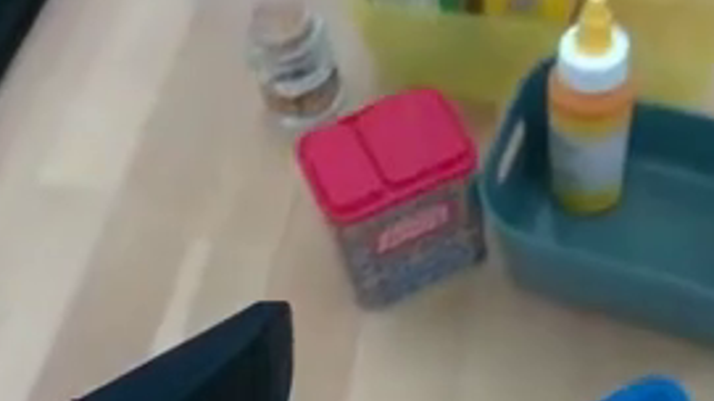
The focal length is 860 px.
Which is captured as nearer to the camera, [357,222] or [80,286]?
[357,222]

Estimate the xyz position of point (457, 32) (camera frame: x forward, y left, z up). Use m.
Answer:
(0.403, -0.049, 0.080)

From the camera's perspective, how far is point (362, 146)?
0.340 m

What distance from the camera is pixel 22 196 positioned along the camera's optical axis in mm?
461

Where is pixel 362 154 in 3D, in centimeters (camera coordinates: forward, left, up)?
(33.6, -0.3, 1.8)

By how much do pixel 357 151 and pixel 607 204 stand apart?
0.422ft

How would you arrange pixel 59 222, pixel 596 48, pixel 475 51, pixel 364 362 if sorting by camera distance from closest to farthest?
1. pixel 596 48
2. pixel 364 362
3. pixel 475 51
4. pixel 59 222

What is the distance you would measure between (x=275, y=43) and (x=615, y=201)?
0.584 feet

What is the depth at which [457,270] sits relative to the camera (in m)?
0.388

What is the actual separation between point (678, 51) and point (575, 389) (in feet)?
0.588

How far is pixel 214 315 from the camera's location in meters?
0.403

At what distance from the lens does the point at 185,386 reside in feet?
0.268

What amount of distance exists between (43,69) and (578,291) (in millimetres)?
337

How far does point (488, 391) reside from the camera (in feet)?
1.175

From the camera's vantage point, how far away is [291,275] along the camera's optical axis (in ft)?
1.337

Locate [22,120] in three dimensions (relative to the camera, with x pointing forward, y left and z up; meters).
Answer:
(0.493, 0.183, 0.045)

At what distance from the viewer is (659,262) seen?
0.374 meters

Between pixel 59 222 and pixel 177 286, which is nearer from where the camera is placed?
pixel 177 286

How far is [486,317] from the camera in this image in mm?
377

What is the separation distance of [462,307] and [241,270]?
0.353ft

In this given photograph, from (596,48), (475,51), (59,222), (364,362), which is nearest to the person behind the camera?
(596,48)

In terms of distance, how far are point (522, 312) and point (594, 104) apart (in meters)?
0.100

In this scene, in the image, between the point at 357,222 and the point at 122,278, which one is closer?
the point at 357,222
